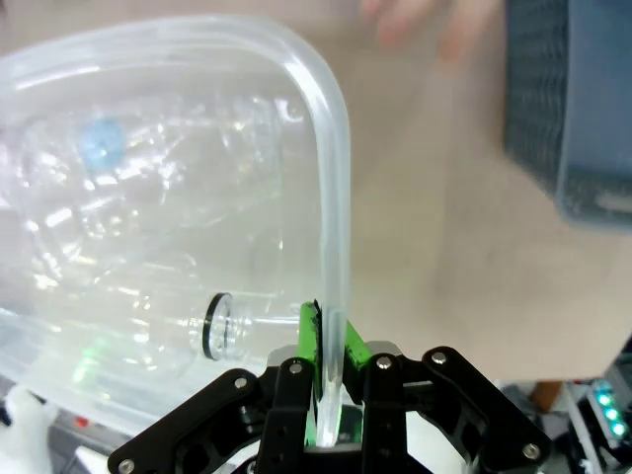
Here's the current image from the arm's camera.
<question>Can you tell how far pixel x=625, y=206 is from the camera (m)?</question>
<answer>It's about 0.211 meters away.</answer>
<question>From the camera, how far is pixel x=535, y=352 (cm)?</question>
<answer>That's 38.9 centimeters.</answer>
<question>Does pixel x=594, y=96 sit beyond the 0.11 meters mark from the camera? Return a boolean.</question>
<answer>true</answer>
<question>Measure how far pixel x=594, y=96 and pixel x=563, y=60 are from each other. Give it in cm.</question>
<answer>roughly 14.5 centimeters</answer>
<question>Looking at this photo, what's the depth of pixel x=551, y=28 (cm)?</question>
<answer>Around 17.0 centimeters.</answer>
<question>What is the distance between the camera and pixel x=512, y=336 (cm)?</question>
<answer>Depth: 38.1 centimeters.</answer>
